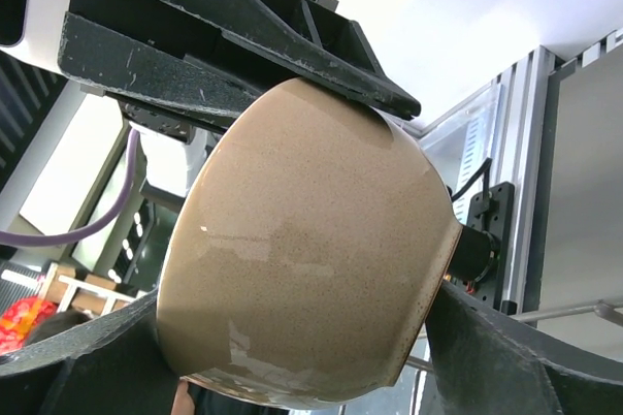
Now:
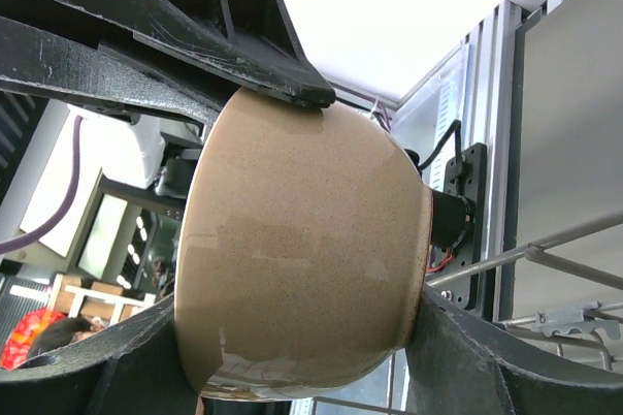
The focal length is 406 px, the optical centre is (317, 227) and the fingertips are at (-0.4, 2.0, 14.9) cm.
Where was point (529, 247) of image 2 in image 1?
[600, 304]
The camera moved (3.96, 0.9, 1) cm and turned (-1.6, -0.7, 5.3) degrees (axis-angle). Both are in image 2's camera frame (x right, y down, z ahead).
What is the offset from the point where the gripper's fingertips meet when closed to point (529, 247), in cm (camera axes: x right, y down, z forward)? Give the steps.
Same point in image 1: (600, 304)
Lens distortion: small
Without the rotation = (600, 304) rotated by (1.6, 0.7, -5.3) degrees = (612, 266)
Parallax in x = 612 − 529 = 83 px
Pixels from centre = 612 − 317 = 295 px
Depth = (focal length × move right − pixels from centre × move ahead) ÷ parallax = (406 × 3.96 − 295 × 1) ÷ 83 = (1607.76 − 295) ÷ 83 = 1312.76 ÷ 83 = 15.8 cm
Right of the camera = (x − centre x) × depth ÷ focal length = (529 − 317) × 15.8 ÷ 406 = 8.3 cm
Down from the camera = (y − centre y) × depth ÷ focal length = (247 − 227) × 15.8 ÷ 406 = 0.8 cm
Offset = (right, down, depth) − fingertips = (8.3, 0.8, 15.8) − (-0.4, 2.0, 14.9) = (8.7, -1.2, 0.9) cm
Between the fingers? no
